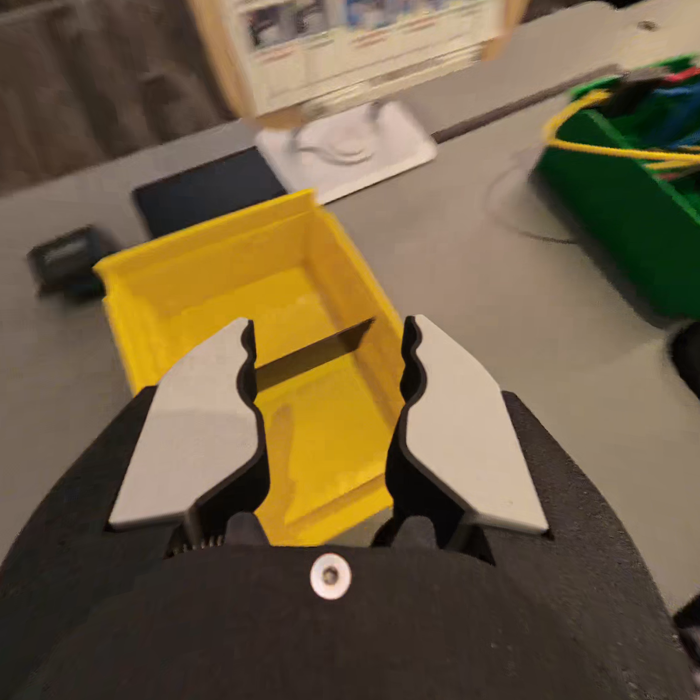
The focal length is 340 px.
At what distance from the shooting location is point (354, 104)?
1.060ft

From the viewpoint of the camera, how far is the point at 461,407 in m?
0.087

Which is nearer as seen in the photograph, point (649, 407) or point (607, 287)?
point (649, 407)

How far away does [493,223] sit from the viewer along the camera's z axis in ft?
1.508

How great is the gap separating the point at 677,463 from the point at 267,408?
0.433 m

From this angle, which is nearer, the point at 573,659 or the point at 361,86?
the point at 573,659

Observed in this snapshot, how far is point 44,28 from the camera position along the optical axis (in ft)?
5.241

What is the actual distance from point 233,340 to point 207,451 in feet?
0.145

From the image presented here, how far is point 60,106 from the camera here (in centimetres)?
142.4

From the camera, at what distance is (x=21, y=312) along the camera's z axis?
0.364 metres

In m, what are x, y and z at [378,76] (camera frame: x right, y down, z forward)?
(0.026, -0.271, 0.326)

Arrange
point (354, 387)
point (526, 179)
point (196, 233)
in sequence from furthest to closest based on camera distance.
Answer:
1. point (526, 179)
2. point (354, 387)
3. point (196, 233)

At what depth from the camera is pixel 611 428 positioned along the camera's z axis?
0.378 metres

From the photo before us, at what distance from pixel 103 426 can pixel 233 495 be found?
356mm

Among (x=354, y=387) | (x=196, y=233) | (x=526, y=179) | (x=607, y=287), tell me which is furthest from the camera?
(x=526, y=179)

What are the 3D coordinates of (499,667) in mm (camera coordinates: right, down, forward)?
(18, 39, 43)

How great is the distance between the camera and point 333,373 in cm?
37.0

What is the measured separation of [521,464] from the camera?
73 mm

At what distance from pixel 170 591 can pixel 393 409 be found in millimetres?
319

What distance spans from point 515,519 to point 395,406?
0.951ft

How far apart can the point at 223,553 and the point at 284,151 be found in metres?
0.531

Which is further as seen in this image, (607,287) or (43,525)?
(607,287)

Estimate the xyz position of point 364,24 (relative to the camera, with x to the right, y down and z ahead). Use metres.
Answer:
(0.011, -0.294, 0.295)
